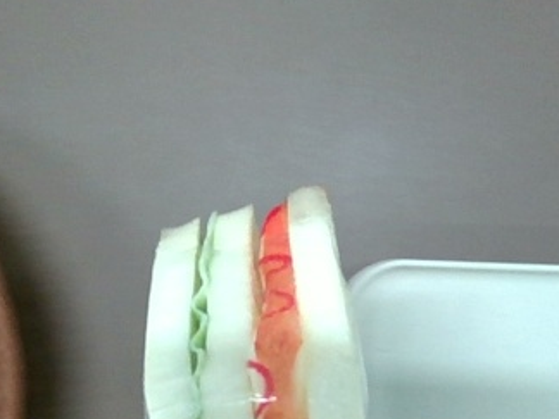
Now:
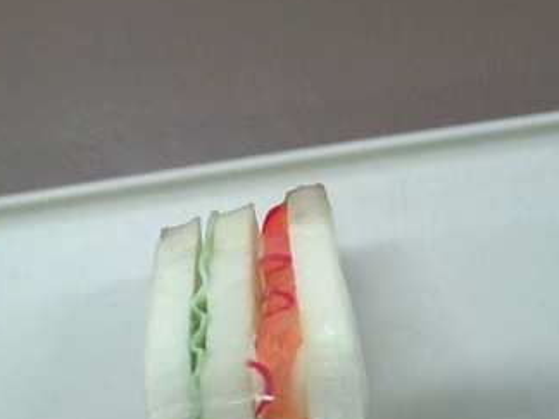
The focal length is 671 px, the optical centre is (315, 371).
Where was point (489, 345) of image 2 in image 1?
out of view
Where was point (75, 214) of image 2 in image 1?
[556, 277]
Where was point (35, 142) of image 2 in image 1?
[540, 220]
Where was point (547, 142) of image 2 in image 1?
out of view
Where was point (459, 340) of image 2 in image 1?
out of view
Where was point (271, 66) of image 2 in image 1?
out of view
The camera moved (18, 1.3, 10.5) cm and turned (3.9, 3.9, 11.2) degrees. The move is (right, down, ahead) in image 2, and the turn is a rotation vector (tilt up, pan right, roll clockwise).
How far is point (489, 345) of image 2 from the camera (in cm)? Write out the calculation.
Same point in image 1: out of view, so can't triangulate
Depth ≈ 25.3 cm
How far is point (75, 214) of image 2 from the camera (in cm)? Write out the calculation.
Same point in image 1: (556, 277)
Lens distortion: small
Corrected for the turn = (556, 277) rotated by (-3.9, -3.9, -11.2) degrees = (486, 285)
Parallax in x = 486 - 75 = 411 px
Pixels from centre = 486 - 315 = 171 px
Depth = (focal length · move right - pixels from centre · move ahead) / parallax = (671 · 18 - 171 · 10.5) / 411 = (12078 - 1795.5) / 411 = 10282.5 / 411 = 25.0 cm
